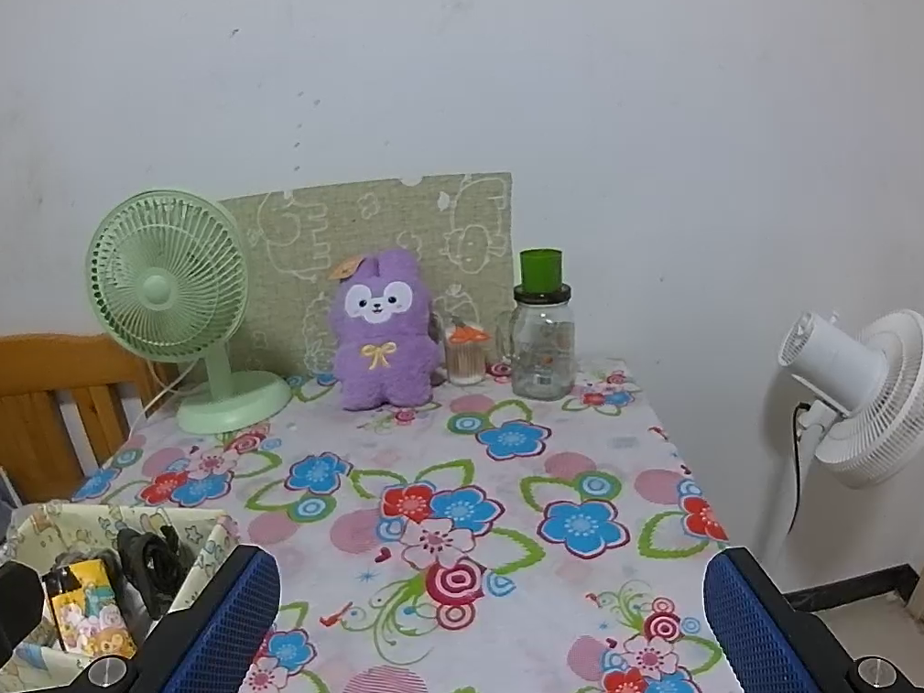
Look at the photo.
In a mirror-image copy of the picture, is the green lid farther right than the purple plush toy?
no
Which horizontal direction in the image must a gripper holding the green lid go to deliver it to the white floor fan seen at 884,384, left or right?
right
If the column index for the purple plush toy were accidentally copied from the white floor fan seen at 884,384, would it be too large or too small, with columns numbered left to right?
too large
